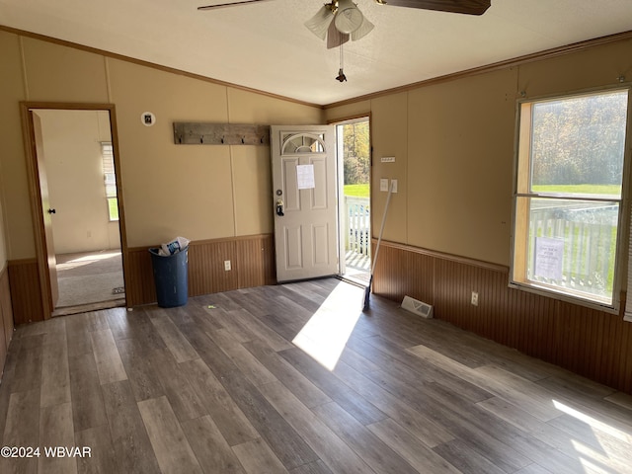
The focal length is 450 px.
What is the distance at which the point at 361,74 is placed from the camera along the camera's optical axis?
4258 millimetres

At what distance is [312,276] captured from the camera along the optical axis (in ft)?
19.1

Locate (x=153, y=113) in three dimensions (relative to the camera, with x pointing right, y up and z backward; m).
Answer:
(-1.76, 1.34, -4.88)

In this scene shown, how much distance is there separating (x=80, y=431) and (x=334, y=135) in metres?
4.25

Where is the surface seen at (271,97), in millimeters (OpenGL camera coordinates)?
(-551, 1713, -5527)

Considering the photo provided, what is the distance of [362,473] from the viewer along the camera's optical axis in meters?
2.16

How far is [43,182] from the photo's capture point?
4.80 meters

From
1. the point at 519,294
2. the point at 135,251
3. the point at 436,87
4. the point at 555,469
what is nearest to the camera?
the point at 555,469

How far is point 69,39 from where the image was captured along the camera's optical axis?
431 cm

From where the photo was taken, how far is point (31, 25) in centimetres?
404

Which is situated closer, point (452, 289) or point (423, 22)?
point (423, 22)

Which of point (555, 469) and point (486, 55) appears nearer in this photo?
point (555, 469)

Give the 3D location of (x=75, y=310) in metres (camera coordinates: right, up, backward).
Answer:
(-2.58, -0.79, -4.84)

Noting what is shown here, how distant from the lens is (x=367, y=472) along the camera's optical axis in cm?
217

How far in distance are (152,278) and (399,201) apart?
2850 millimetres

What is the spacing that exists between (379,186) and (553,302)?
2.29 metres

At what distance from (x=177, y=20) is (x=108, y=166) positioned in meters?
5.54

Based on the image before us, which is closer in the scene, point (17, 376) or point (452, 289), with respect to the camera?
point (17, 376)

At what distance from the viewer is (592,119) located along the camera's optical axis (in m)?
2.96

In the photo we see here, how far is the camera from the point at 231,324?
4316mm

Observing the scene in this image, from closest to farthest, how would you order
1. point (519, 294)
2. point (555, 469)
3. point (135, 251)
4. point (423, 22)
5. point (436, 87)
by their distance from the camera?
point (555, 469)
point (423, 22)
point (519, 294)
point (436, 87)
point (135, 251)

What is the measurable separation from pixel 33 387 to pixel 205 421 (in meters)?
1.40

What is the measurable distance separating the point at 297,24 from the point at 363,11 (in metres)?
0.60
